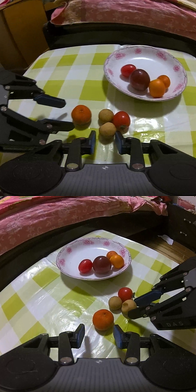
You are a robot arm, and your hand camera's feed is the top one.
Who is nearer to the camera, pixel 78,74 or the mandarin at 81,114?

the mandarin at 81,114

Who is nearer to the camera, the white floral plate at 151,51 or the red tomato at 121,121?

the red tomato

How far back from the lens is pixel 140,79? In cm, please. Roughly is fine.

Approximately 19 cm.

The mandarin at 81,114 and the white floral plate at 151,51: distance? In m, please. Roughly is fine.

It comes to 0.24 m.

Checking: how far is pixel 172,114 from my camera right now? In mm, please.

Approximately 173 mm.

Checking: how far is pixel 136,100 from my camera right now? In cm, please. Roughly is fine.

21 cm, roughly.

